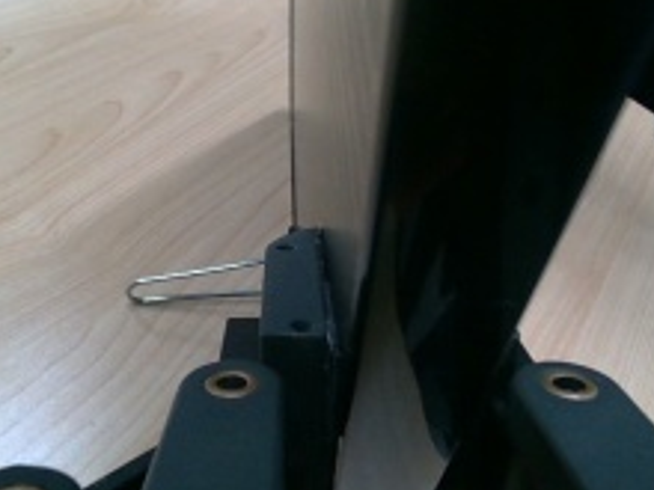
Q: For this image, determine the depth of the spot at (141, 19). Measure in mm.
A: 399 millimeters.
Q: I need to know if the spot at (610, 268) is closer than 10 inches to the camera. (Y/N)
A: N.
